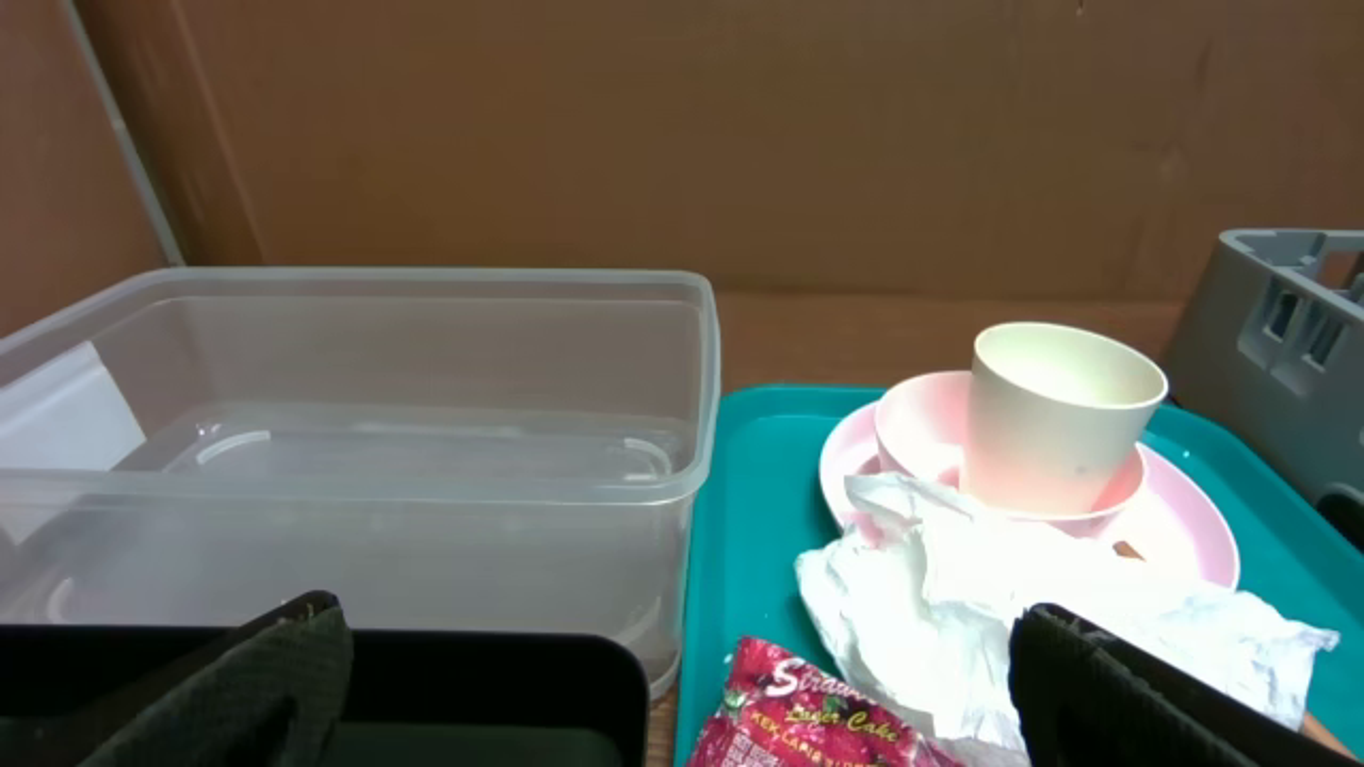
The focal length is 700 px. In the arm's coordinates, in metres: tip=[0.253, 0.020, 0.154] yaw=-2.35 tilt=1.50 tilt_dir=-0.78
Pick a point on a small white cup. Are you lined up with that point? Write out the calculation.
Small white cup: at (1066, 416)
Going straight down, the gripper lands: below the image
Error right in the image ~ 0.154 m
Error up in the image ~ 0.169 m
Image right, in the arm's axes = (cos(yaw), sin(yaw)) = (cos(-2.35), sin(-2.35)) = (-0.703, -0.711)
Image up, in the arm's axes = (-sin(yaw), cos(yaw)) = (0.711, -0.703)
Move = error right * image right + error up * image up = 0.154 * (-0.703, -0.711) + 0.169 * (0.711, -0.703) = (0.012, -0.228) m
Target = tip + move = (0.253, 0.020) + (0.012, -0.228) = (0.265, -0.208) m
Length of the move = sqrt(0.012**2 + (-0.228)**2) = 0.228 m
Lined up (within 0.02 m)? 0.228 >= 0.02, so no
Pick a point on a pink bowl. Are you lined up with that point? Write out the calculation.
Pink bowl: at (917, 435)
Going straight down, the gripper lands: below the image
Error right in the image ~ 0.131 m
Error up in the image ~ 0.256 m
Image right, in the arm's axes = (cos(yaw), sin(yaw)) = (cos(-2.35), sin(-2.35)) = (-0.703, -0.711)
Image up, in the arm's axes = (-sin(yaw), cos(yaw)) = (0.711, -0.703)
Move = error right * image right + error up * image up = 0.131 * (-0.703, -0.711) + 0.256 * (0.711, -0.703) = (0.090, -0.273) m
Target = tip + move = (0.253, 0.020) + (0.090, -0.273) = (0.343, -0.253) m
Length of the move = sqrt(0.090**2 + (-0.273)**2) = 0.287 m
Lined up (within 0.02 m)? 0.287 >= 0.02, so no
